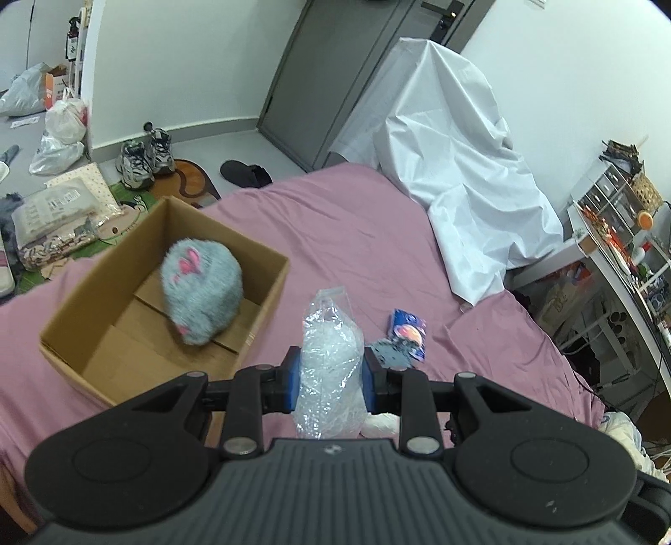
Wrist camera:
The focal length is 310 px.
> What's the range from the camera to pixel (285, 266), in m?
Somewhere near 0.284 metres.
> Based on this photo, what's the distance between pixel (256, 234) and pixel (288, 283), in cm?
About 8.8 centimetres apart.
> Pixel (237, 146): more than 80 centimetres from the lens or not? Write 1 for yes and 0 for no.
1
